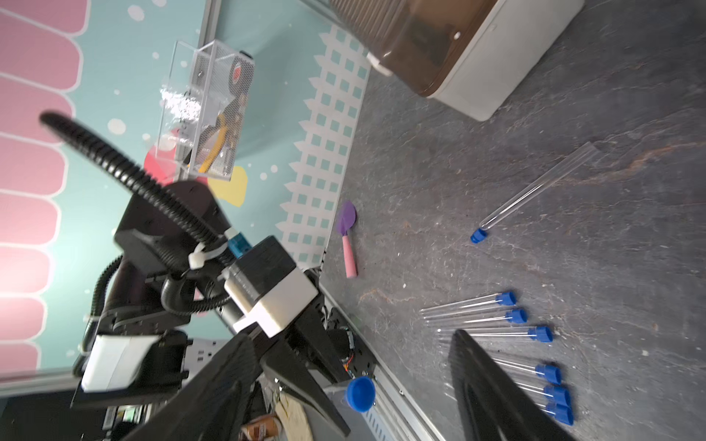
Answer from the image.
Operator: how far ahead of the gripper tips is the tube at pixel [587, 150] along its axis
Measure in millimeters. No need to be exact. Digits only.
Robot: 217
Operator: Relative to the gripper's current aim, how far over and up or down is the blue stopper at pixel [361, 388]? Measure in millimeters. No need to be exact.
Robot: right: 7 and down: 59
Operator: How much reach is still needed along the approach axis to get level with the blue stopper at pixel [361, 388]? Measure in millimeters. No need to be exact. Digits only.
Robot: 23
Operator: Going by the picture from the wrist, should the gripper shift up or shift down to point at the tube at pixel [587, 150]?
Robot: up
Operator: Is the gripper more to the left than the tube at pixel [587, 150] is? (Y/N)
Robot: Y
